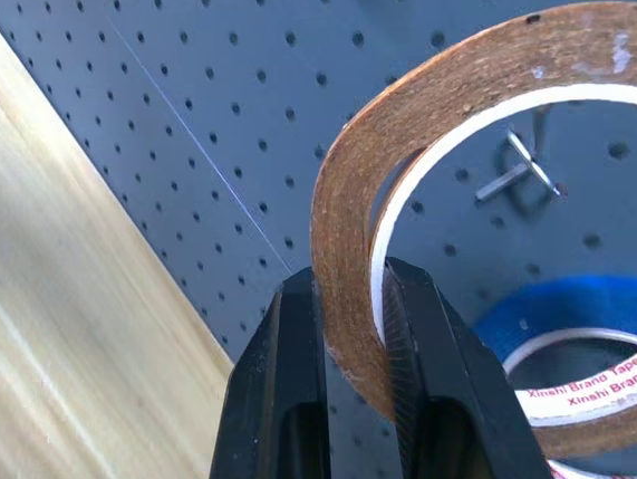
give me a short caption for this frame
Gripper holding a tape roll by a pegboard
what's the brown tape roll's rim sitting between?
The two black gripper jaws
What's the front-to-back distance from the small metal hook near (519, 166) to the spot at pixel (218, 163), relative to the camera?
7.9 cm
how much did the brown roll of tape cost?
Can't tell from the photo
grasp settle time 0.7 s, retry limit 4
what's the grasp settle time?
The grasp settle time is 0.7 s.
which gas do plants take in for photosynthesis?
Carbon dioxide
